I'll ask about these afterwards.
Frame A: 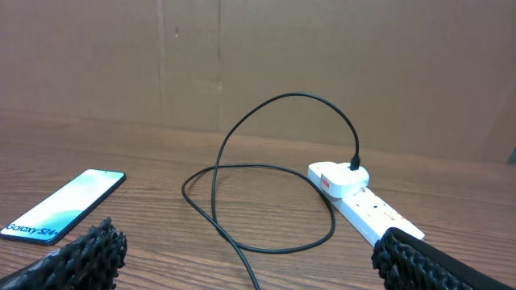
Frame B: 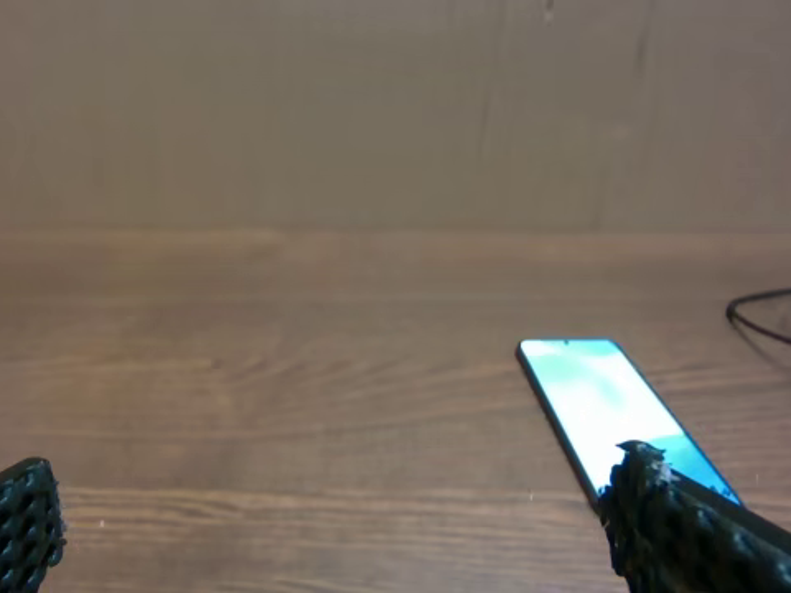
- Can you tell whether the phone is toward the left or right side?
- Right
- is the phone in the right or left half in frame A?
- Left
